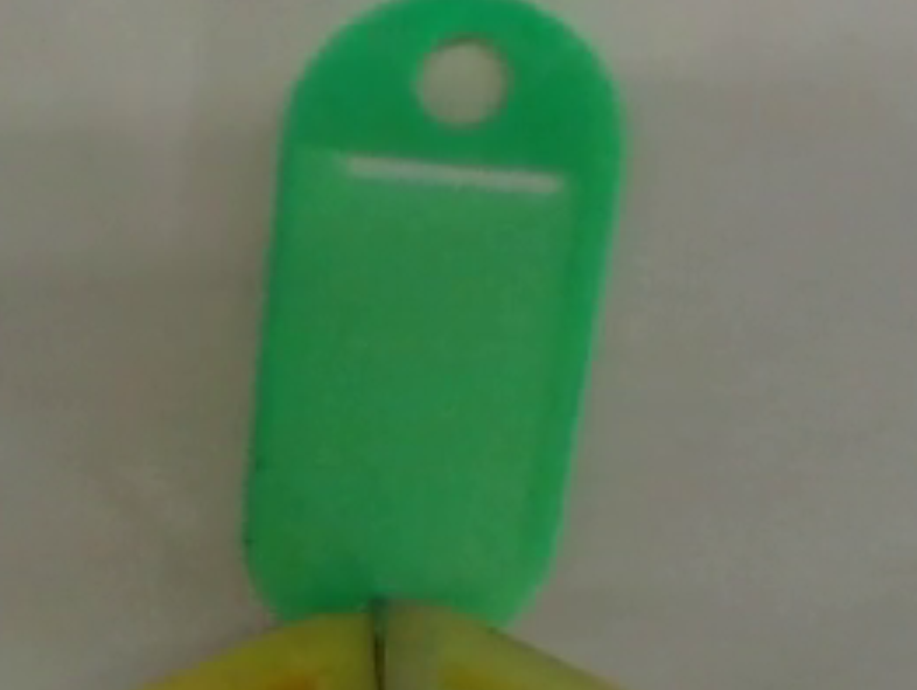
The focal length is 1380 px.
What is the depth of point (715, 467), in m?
0.099
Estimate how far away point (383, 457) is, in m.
0.095
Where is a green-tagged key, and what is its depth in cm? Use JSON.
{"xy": [428, 334], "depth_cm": 9.2}
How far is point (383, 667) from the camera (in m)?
0.082
